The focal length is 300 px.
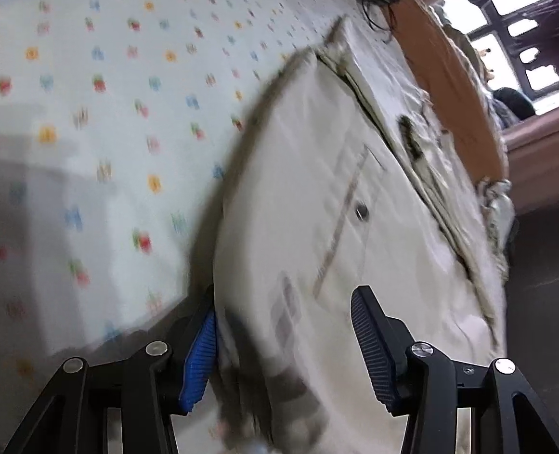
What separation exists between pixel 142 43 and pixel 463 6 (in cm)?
268.1

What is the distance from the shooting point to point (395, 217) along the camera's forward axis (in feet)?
0.819

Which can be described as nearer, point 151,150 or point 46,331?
point 46,331

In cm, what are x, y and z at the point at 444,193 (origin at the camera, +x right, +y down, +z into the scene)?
(25.9, -5.1, 41.0)

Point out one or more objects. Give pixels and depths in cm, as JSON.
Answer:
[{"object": "flowered bed sheet", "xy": [92, 97], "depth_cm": 9.5}, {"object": "snap button", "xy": [361, 212], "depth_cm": 21.3}, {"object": "cream padded jacket", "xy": [333, 193], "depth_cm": 19.6}]

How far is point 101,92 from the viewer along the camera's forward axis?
9.9cm

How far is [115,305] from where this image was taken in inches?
3.38

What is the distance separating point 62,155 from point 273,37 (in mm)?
206

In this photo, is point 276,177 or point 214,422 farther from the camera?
point 276,177

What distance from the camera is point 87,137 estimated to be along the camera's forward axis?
0.092 meters

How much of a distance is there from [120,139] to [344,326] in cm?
14.6

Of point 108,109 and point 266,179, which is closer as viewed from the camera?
point 108,109

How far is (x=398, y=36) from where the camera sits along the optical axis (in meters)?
0.635

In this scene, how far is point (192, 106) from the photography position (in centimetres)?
13.4

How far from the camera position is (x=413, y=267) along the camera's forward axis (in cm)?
24.5

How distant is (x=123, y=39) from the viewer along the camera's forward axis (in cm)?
11.1

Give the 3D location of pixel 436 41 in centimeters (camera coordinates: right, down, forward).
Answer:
(46.7, -54.8, 65.7)

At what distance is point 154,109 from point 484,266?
0.786 m
